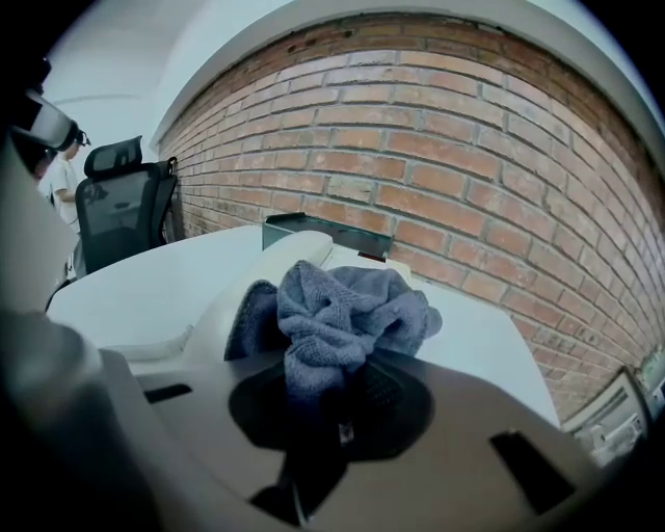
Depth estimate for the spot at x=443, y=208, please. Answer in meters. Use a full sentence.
From the look of it, the spot at x=443, y=208 is 0.269 m from the camera.

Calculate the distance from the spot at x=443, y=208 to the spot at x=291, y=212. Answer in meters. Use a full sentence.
The distance from the spot at x=443, y=208 to the spot at x=291, y=212 is 0.381 m.

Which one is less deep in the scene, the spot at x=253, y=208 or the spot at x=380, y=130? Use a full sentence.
Of the spot at x=380, y=130 and the spot at x=253, y=208, the one nearer the lens is the spot at x=380, y=130.

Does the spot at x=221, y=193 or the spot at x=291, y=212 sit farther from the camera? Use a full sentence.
Of the two, the spot at x=221, y=193 and the spot at x=291, y=212, the farther is the spot at x=221, y=193.

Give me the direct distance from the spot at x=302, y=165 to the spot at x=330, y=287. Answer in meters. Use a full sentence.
As the crow flies, the spot at x=302, y=165 to the spot at x=330, y=287 is 0.399 m.

